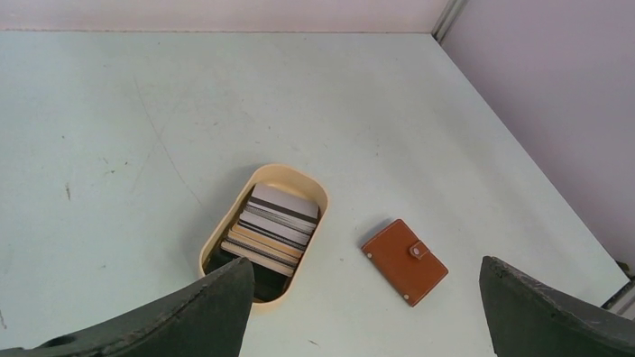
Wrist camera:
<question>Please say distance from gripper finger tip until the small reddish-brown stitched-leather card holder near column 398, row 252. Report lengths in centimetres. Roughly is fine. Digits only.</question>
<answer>38</answer>
